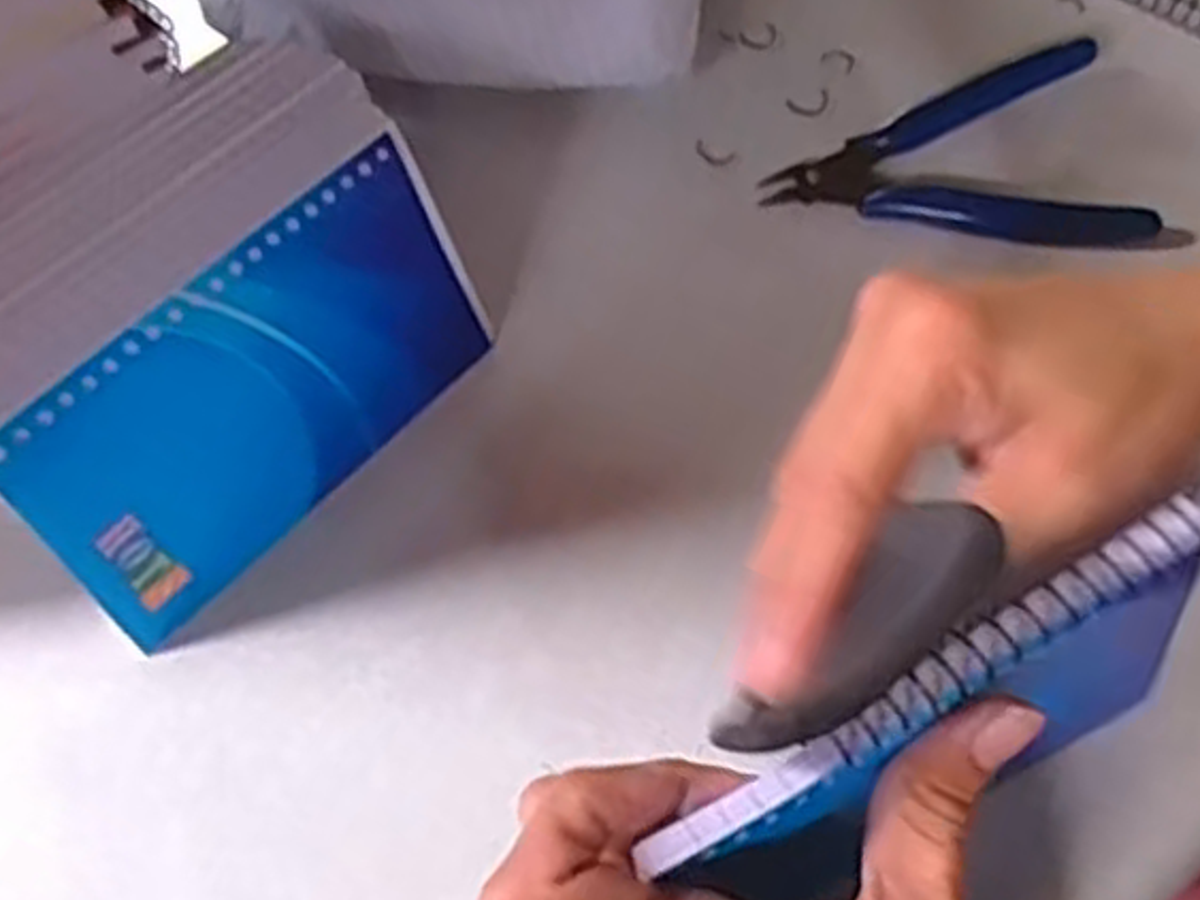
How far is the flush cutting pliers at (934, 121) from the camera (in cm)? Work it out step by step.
Opposite edges: (759, 190), (1097, 47)
Physical size parallel to the image plane ~ 12.4 cm
Size in pixels = sqrt((1097 - 759)**2 + (190 - 47)**2) = 367 px
Focal length ~ 1330 px
Depth = focal length * physical size / size in pixels = 1330 * 12.4 / 367 = 44.9 cm
